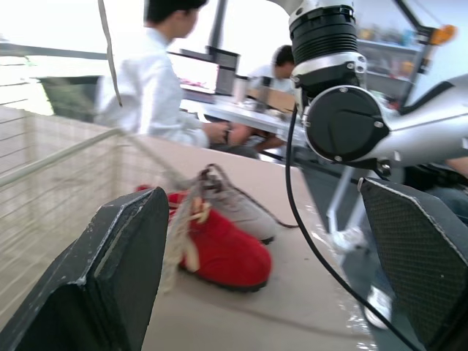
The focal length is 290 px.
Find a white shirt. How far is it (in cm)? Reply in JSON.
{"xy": [148, 83], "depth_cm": 99.6}
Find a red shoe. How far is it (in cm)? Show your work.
Position in the image: (223, 255)
Opposite edges: (189, 232), (268, 275)
Size in the image = √((268 - 189)² + (275 - 232)²) = 90 px
Real size ≈ 9.3 cm
Distance from the camera = focal length × real size / size in the image = 290 × 9.3 / 90 = 30.0 cm
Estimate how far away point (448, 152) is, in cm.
23.9
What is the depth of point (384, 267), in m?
0.089
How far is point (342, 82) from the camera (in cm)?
25.4
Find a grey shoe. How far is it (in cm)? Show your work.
Position in the image: (251, 217)
Opposite edges: (201, 176), (276, 233)
Size in the image = √((276 - 201)² + (233 - 176)²) = 94 px
Real size ≈ 12.1 cm
Distance from the camera = focal length × real size / size in the image = 290 × 12.1 / 94 = 37.3 cm
